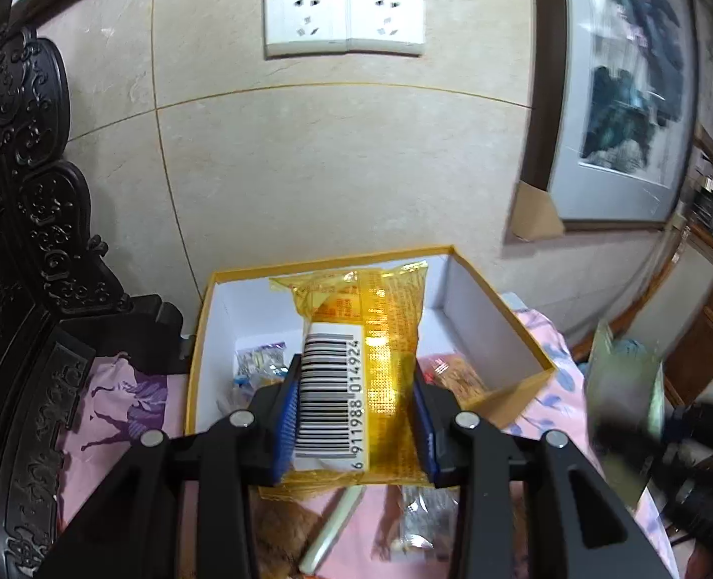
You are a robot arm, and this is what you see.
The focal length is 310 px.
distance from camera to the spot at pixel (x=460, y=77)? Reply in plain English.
Looks like 11 in.

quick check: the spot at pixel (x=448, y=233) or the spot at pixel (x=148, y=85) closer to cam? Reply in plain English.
That would be the spot at pixel (x=148, y=85).

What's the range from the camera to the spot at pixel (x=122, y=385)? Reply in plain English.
13 in, roughly.

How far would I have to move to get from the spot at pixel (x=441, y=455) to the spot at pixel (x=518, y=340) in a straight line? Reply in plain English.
Straight line: 10 in.

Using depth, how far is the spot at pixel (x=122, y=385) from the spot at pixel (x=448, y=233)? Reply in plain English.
That's roughly 21 in.

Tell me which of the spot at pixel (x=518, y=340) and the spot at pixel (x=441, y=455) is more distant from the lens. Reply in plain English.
Farther: the spot at pixel (x=518, y=340)

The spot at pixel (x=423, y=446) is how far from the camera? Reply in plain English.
3 in, roughly.

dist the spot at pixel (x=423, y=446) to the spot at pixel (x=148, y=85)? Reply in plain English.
That's roughly 15 in.

